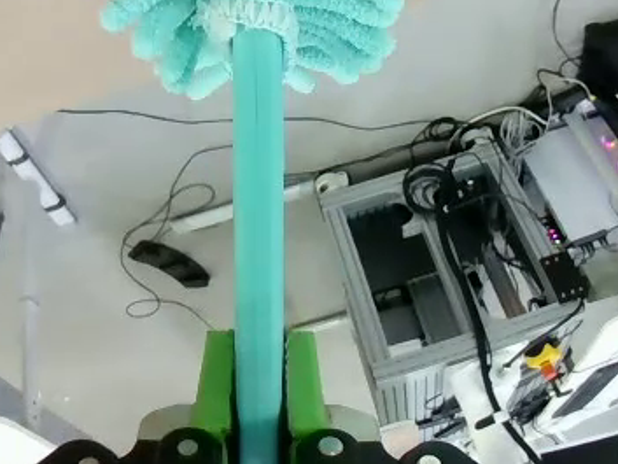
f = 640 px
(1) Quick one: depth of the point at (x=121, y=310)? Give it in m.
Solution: I'd estimate 2.500 metres.
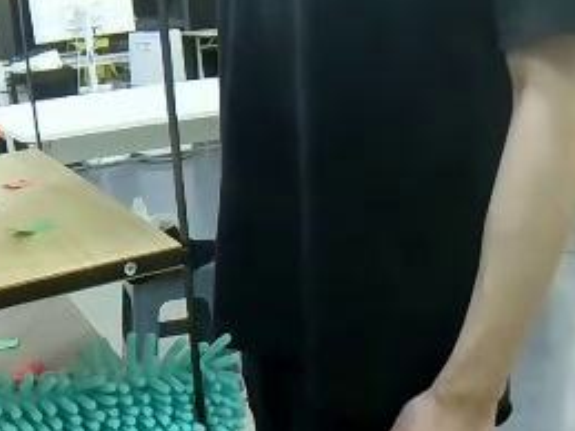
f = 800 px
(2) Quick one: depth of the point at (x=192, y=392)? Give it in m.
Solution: I'd estimate 0.553 metres.
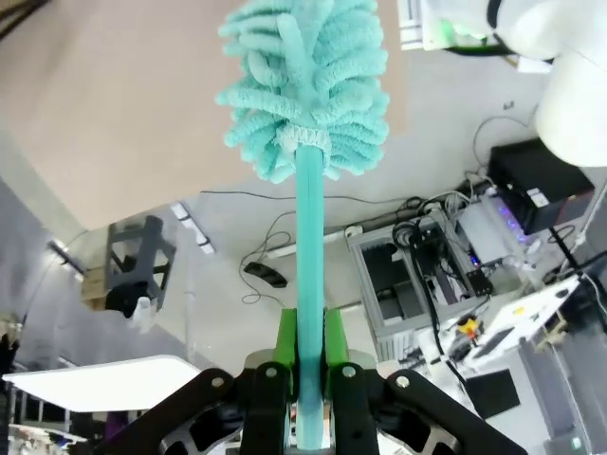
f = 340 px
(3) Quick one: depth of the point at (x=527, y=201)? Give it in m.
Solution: I'd estimate 1.522 metres.
